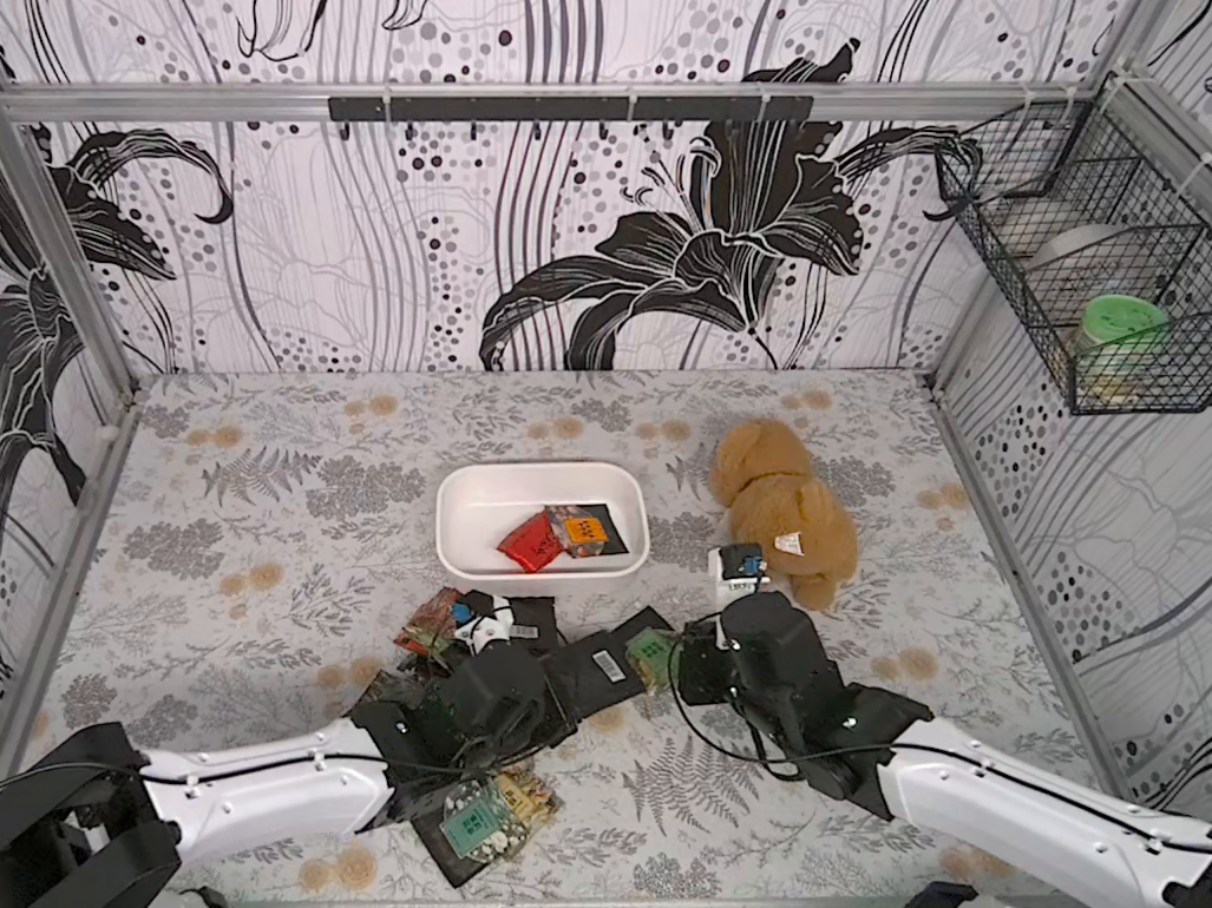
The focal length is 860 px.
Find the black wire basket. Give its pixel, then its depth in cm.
(1133, 269), 81.1 cm
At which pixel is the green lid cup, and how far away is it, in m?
(1118, 343), 0.729 m
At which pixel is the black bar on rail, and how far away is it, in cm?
(739, 110), 92.5 cm
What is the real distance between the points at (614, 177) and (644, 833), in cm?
73.2
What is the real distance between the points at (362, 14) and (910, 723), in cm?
82.0
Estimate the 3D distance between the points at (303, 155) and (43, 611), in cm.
63.9
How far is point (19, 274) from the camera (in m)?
1.011
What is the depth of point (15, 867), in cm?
45.3
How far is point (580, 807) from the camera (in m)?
0.859
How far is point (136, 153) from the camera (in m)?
1.001
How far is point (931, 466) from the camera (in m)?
1.139
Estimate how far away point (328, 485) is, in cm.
112.7
